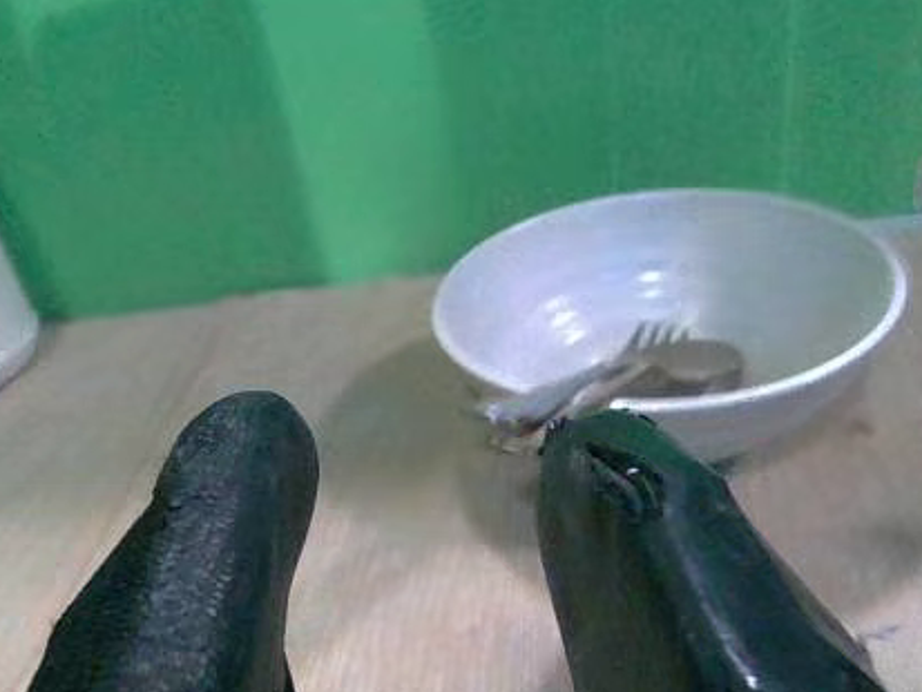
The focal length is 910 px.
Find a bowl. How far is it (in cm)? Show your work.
Pixel: (677, 300)
Edge pixels: (485, 241), (865, 366)
Size in the image = √((865 − 485)² + (366 − 241)²) = 400 px
Real size ≈ 14.2 cm
Depth = focal length × real size / size in the image = 910 × 14.2 / 400 = 32.3 cm
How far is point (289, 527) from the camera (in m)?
0.080
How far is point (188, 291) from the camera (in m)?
0.505
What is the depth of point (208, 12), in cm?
42.3
